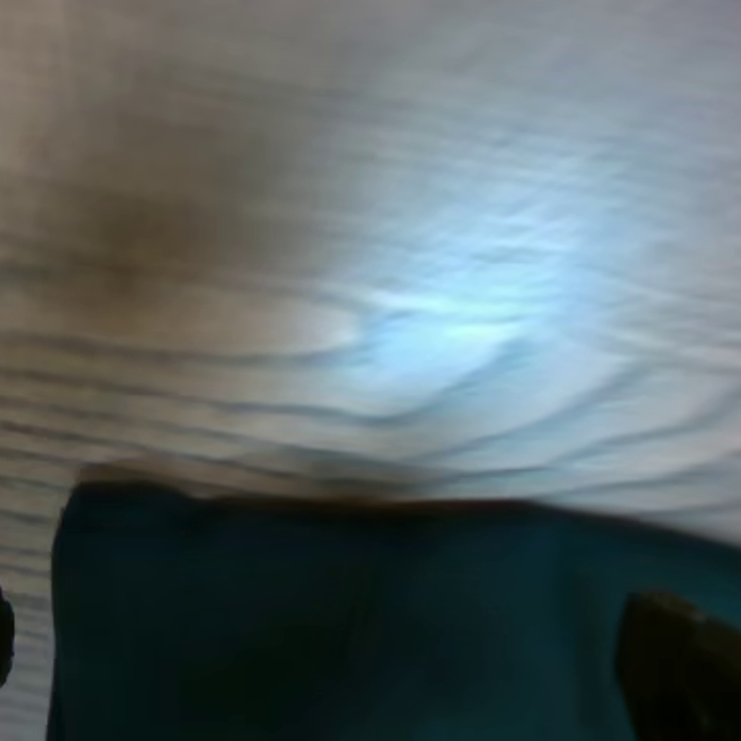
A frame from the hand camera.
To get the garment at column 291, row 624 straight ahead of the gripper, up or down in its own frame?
Down
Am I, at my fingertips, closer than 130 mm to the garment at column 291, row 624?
Yes
